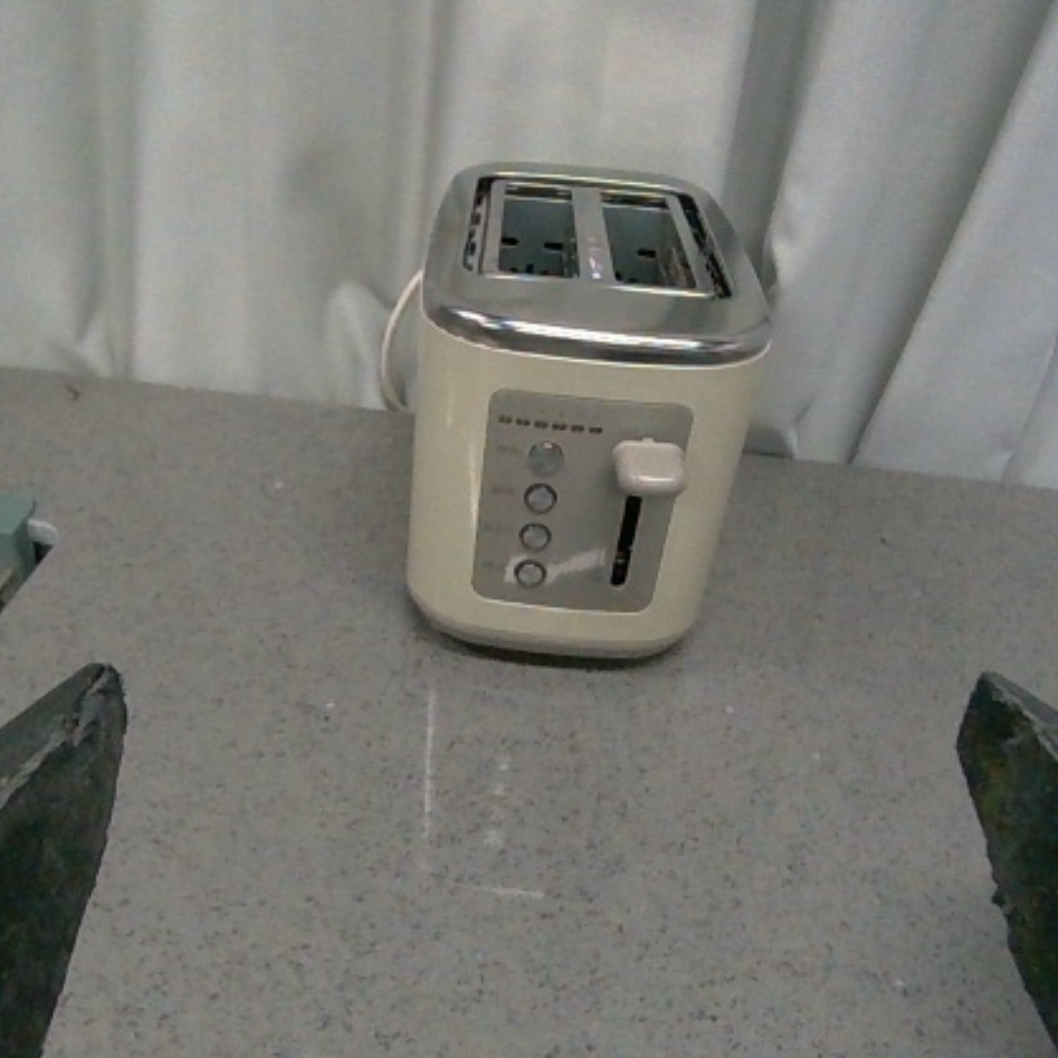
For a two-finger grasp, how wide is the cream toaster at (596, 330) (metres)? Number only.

0.140

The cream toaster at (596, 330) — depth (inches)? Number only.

15.7

